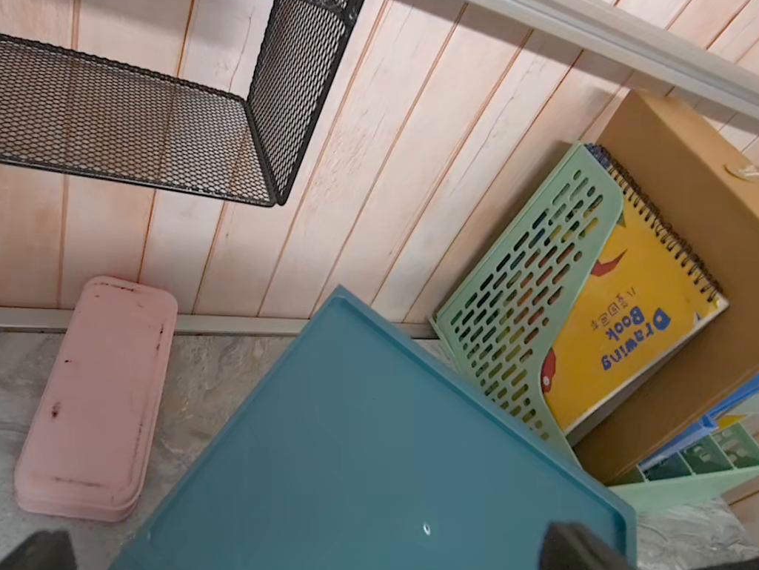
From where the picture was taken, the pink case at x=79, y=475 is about 363 mm away.
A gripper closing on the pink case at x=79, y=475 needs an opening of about 87 mm.
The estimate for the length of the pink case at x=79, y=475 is 196 mm.
